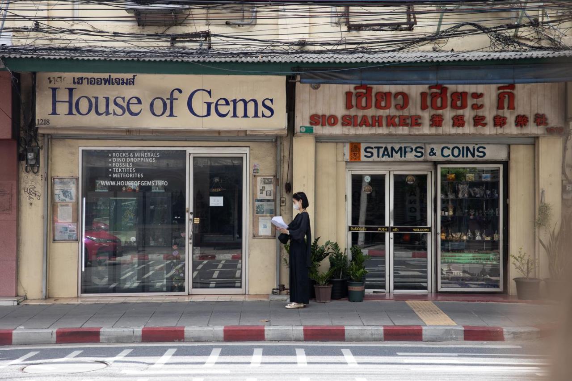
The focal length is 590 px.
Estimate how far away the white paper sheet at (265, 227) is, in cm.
1089.1
